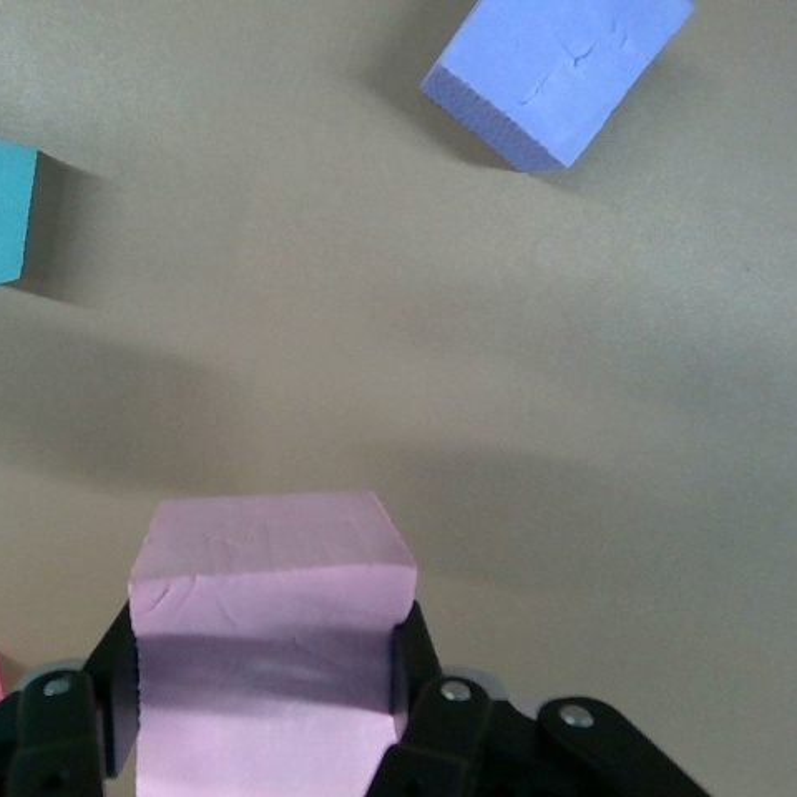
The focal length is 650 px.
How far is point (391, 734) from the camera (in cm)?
14.6
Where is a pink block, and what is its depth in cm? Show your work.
Location: (269, 598)
Endpoints: (138, 645), (389, 645)
Size in the image = 389 − 138 = 251 px
Real size ≈ 5.4 cm
Depth = focal length × real size / size in the image = 650 × 5.4 / 251 = 14.0 cm
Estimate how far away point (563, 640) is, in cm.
35.6
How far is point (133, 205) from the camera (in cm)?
28.9
